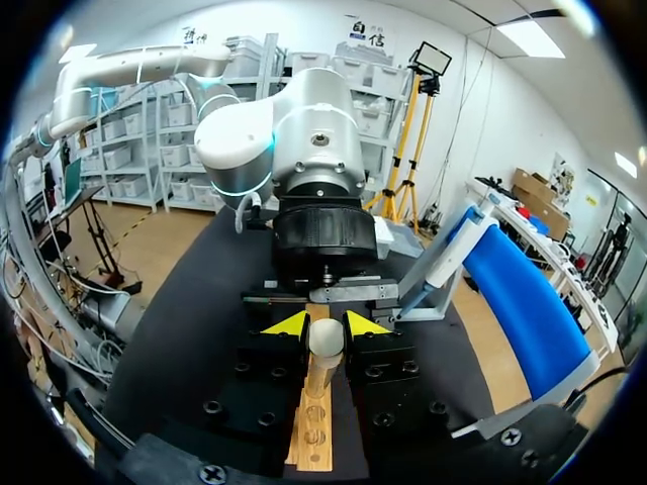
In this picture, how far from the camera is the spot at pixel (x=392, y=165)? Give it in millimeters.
1630 mm

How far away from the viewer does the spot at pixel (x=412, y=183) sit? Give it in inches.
73.1 in

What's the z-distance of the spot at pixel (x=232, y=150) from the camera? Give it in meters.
0.208 m

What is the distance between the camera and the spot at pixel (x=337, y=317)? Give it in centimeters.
39.0 cm

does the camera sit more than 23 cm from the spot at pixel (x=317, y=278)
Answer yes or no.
No

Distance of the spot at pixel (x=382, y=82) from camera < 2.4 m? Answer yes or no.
Yes

